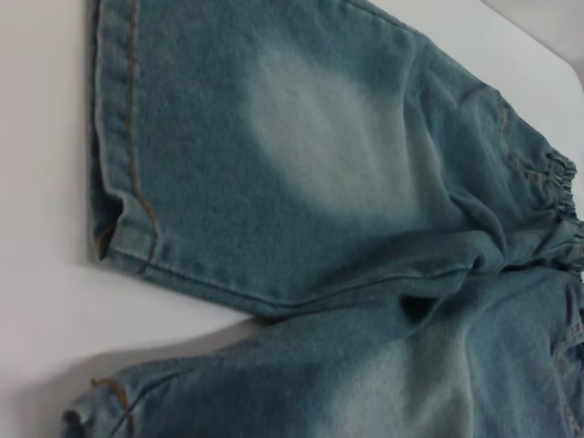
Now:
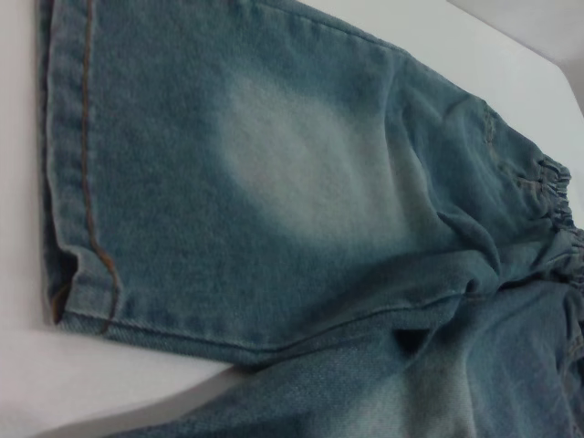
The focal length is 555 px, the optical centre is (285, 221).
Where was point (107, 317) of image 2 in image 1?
[146, 258]
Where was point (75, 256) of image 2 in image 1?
[120, 199]
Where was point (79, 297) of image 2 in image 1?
[123, 237]
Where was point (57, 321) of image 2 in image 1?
[101, 257]
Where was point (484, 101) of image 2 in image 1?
[498, 92]
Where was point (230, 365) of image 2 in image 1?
[250, 316]
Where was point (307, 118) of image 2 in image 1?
[331, 93]
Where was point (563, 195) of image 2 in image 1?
[568, 189]
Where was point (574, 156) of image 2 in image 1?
[580, 154]
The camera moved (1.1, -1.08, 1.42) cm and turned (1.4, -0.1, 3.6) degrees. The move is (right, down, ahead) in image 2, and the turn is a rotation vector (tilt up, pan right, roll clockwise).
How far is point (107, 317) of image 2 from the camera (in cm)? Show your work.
Match in image 1: (146, 258)
Lens distortion: small
Corrected for the turn = (146, 258) rotated by (-1.4, 0.1, -3.6) degrees = (150, 280)
Shift in x = 150 - 107 = 43 px
Pixels from centre = 150 - 285 = -135 px
Depth = (focal length · move right - pixels from centre · move ahead) / shift = (555 · 1.1 - (-135) · 1.42) / 43 = (610.5 - (-191.7)) / 43 = 802.2 / 43 = 18.7 cm
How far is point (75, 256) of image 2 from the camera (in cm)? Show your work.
Match in image 1: (120, 199)
Lens distortion: small
Corrected for the turn = (120, 199) rotated by (-1.4, 0.1, -3.6) degrees = (120, 223)
Shift in x = 120 - 75 = 45 px
Pixels from centre = 120 - 285 = -165 px
Depth = (focal length · move right - pixels from centre · move ahead) / shift = (555 · 1.1 - (-165) · 1.42) / 45 = (610.5 - (-234.3)) / 45 = 844.8 / 45 = 18.8 cm
